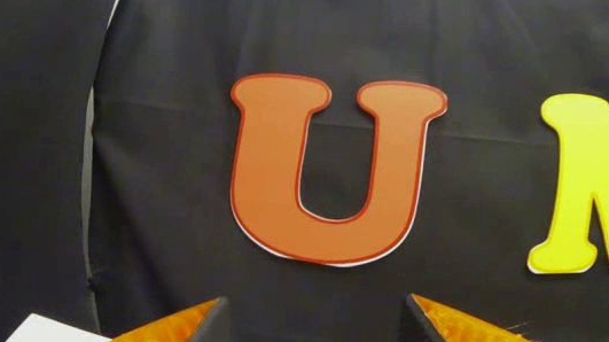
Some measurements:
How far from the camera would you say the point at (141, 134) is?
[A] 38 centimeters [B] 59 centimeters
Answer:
[B]
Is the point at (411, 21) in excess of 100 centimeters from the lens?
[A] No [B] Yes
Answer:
[A]
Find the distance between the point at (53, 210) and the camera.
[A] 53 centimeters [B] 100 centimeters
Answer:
[A]
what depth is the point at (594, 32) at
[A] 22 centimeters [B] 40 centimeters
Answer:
[B]
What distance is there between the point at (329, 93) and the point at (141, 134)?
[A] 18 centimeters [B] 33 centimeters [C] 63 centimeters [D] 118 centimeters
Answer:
[B]
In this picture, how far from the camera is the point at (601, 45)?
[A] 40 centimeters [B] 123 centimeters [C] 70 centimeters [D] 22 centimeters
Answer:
[A]
